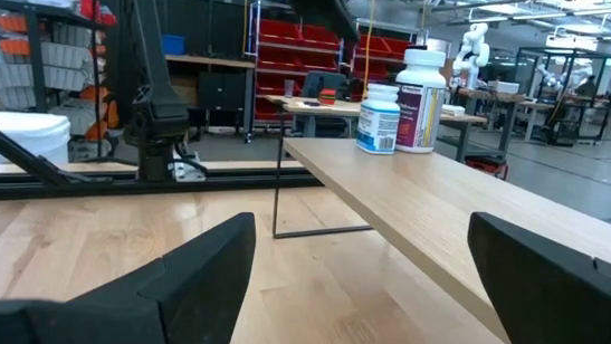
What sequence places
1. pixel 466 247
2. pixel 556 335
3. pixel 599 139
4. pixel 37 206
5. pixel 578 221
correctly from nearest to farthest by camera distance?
pixel 556 335 → pixel 466 247 → pixel 578 221 → pixel 37 206 → pixel 599 139

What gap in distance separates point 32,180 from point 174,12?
3.455 metres

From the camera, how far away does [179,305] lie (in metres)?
0.065

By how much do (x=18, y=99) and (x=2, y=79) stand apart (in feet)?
0.402

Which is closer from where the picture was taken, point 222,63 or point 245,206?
point 245,206

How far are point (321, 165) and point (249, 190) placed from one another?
0.336m

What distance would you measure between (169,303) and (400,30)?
504.2 centimetres

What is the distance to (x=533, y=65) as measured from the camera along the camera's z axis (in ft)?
15.134

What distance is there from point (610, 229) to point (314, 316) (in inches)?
10.67

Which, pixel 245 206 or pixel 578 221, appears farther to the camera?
pixel 245 206

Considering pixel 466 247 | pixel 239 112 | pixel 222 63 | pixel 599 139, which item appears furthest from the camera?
pixel 599 139

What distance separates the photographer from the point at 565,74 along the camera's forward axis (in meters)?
4.537

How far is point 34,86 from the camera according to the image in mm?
2126

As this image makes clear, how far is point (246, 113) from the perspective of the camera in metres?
3.699

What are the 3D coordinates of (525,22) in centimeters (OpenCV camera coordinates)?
(299.1, -202.7, 464.9)

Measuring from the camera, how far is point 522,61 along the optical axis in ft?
15.293

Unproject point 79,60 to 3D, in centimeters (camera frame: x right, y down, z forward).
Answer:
(-140.1, -69.3, 229.4)

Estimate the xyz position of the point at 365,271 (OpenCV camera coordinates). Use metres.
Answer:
(0.076, 0.125, 0.451)

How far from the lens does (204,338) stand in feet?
0.247

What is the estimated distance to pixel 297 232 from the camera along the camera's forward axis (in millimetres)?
533

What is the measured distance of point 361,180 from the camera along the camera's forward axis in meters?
0.339

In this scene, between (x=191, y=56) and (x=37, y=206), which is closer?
(x=37, y=206)

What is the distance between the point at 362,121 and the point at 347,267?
18.5cm
